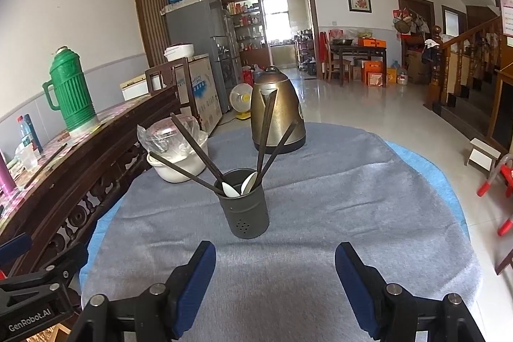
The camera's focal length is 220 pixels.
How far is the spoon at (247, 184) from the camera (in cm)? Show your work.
Actual size: about 4.0 cm
Endpoints: (242, 195), (254, 171)
Size in the image = sqrt((254 - 242)^2 + (195 - 171)^2) = 27 px
Distance from the camera = focal length * actual size / size in the image = 220 * 4.0 / 27 = 32.6 cm
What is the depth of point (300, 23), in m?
3.580
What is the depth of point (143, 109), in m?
0.676
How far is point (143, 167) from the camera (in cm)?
69.7
